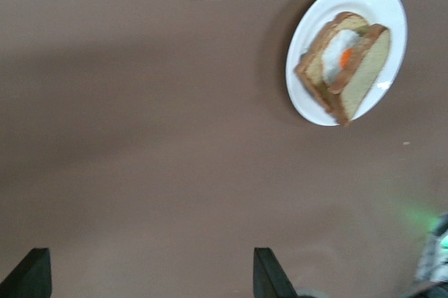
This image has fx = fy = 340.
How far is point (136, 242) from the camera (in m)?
0.547
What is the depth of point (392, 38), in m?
0.547
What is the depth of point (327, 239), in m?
0.712
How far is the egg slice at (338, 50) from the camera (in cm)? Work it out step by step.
Physical span ≈ 8.1 cm
Edges: (322, 75), (352, 30)
Apparent span = sqrt((352 - 322)^2 + (75 - 30)^2) = 54 px
Depth = focal length * physical span / apparent span = 340 * 8.1 / 54 = 51.0 cm
